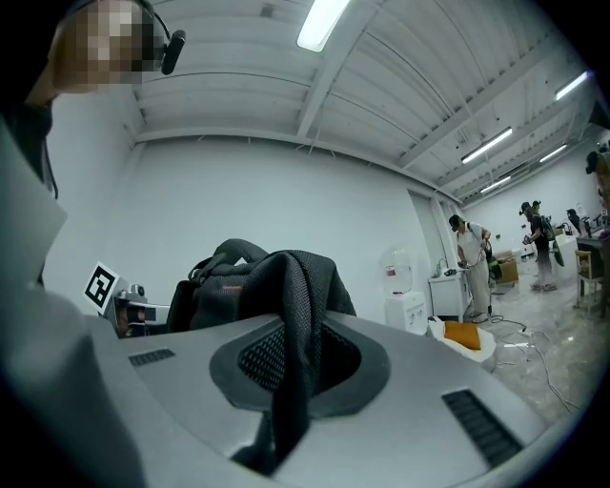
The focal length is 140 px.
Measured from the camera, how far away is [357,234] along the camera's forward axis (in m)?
1.553

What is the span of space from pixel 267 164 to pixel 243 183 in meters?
0.364

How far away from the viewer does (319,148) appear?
1790 mm

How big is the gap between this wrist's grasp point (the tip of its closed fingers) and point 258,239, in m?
1.140

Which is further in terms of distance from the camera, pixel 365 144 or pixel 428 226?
pixel 428 226

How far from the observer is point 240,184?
1.262 meters

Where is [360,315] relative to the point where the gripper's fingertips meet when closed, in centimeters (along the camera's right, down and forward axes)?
(56.0, 70.2, 118.0)

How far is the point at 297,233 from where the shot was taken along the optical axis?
51.83 inches

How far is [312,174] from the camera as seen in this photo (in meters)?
1.585

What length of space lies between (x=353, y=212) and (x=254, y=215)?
109.4cm

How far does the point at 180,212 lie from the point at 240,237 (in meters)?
0.598

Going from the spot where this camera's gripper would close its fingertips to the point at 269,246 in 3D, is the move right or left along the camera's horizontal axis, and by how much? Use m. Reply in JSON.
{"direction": "left", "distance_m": 0.297}

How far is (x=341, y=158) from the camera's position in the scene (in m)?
1.877

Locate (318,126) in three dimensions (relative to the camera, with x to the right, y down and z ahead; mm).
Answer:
(154, -1306, 1390)

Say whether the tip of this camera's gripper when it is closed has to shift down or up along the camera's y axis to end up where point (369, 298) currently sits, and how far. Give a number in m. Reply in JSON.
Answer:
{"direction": "down", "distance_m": 0.560}

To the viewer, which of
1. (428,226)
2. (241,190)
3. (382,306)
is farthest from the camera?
(428,226)

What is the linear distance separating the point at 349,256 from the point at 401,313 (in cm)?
75.0

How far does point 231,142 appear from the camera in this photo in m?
1.357

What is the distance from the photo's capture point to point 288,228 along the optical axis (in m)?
1.298

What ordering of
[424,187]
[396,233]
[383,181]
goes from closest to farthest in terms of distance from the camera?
[396,233] → [383,181] → [424,187]

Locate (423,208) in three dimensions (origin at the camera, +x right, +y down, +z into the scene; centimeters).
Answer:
(265.4, -72.1, 265.6)

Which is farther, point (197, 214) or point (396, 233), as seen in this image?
point (396, 233)

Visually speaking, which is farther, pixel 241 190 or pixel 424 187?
pixel 424 187

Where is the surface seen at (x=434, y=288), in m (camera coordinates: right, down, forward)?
(2.031, 0.758, 1.758)

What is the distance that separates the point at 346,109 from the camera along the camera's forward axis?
1.275m

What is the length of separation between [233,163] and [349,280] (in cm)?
167.6

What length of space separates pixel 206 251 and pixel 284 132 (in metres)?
1.454
